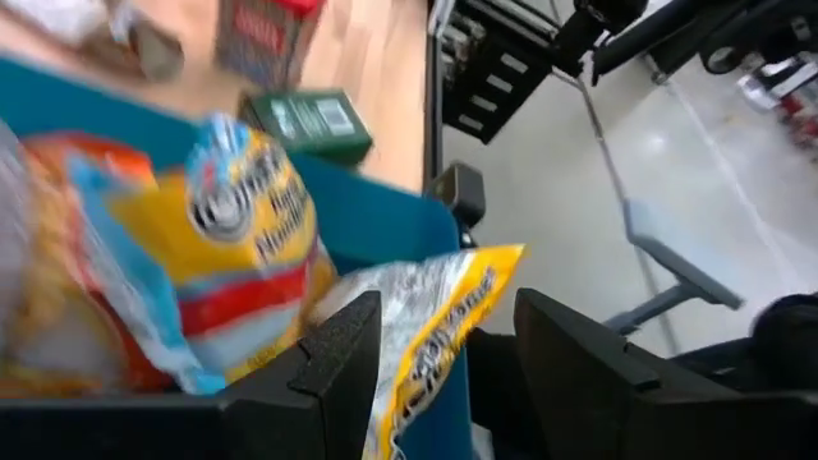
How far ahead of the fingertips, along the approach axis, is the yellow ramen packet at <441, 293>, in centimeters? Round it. 5
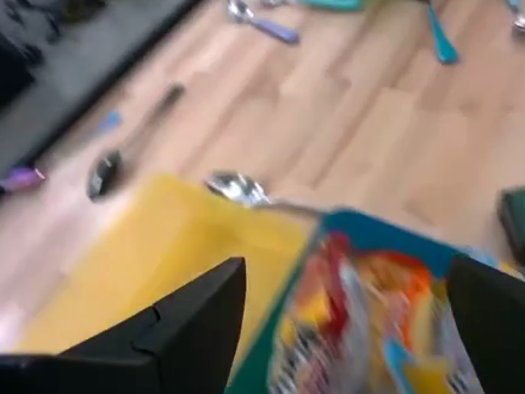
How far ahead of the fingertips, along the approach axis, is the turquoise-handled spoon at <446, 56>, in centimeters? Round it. 39
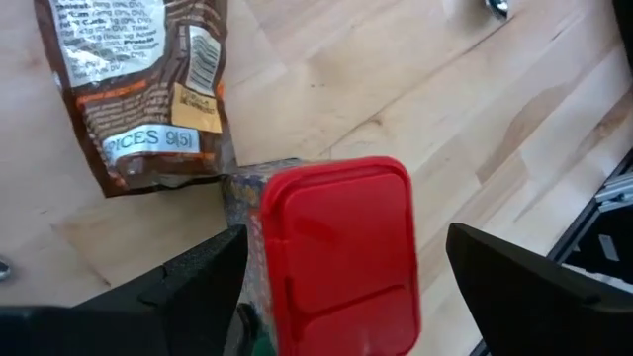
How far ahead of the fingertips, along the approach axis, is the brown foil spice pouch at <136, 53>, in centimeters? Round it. 3
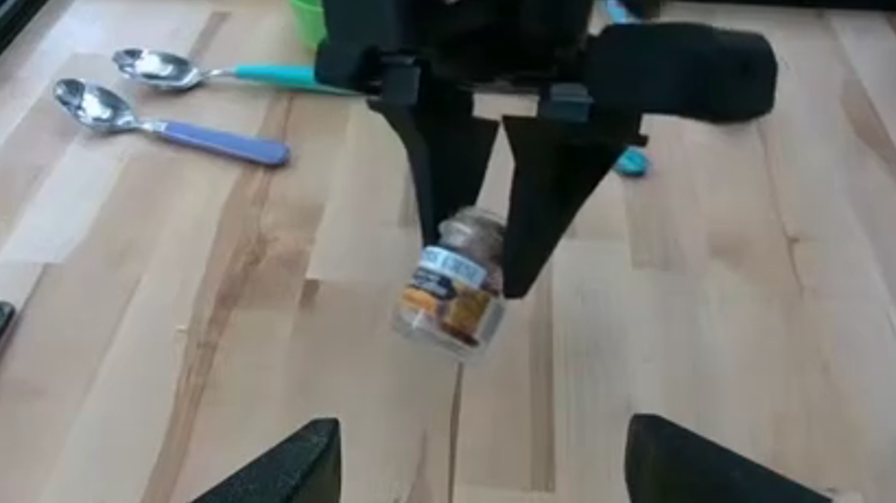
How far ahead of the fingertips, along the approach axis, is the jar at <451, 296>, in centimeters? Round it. 16
